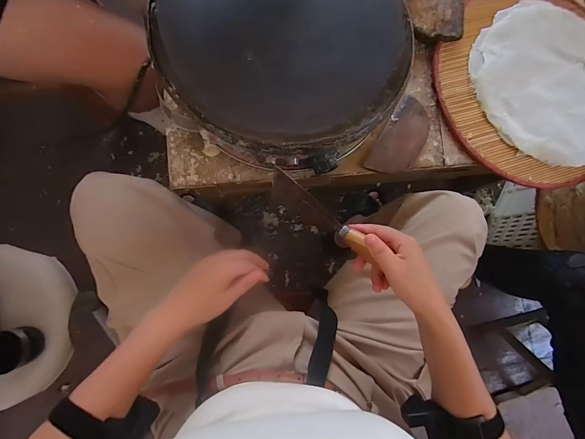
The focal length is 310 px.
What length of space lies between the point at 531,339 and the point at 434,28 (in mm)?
1029

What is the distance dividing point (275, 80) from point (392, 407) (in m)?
0.463

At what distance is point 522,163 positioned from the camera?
0.596 meters

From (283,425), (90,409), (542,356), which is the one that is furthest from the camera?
(542,356)

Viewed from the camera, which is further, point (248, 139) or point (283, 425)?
point (248, 139)

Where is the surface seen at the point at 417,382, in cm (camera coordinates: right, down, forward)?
(19.2, 24.7, 46.9)

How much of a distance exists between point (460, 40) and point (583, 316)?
1.956 ft

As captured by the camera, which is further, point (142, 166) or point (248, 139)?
point (142, 166)

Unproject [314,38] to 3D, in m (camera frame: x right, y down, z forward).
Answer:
(0.032, -0.262, 0.443)

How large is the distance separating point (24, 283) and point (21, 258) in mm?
41

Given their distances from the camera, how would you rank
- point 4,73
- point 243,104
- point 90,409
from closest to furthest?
point 90,409
point 243,104
point 4,73

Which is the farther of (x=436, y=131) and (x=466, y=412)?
(x=436, y=131)

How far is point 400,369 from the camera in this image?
47.6cm

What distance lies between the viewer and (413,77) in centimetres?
61.3

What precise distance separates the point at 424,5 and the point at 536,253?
0.554 meters

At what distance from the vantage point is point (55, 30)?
62.7 cm

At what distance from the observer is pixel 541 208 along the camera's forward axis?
80.6 cm

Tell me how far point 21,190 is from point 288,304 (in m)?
0.838

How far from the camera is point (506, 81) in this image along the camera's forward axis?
1.952ft

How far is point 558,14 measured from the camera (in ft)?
2.078

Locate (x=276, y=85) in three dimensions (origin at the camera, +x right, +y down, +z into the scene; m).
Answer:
(-0.020, -0.183, 0.422)

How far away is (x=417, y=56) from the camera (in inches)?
24.03

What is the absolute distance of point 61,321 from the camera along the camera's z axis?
53.2 cm
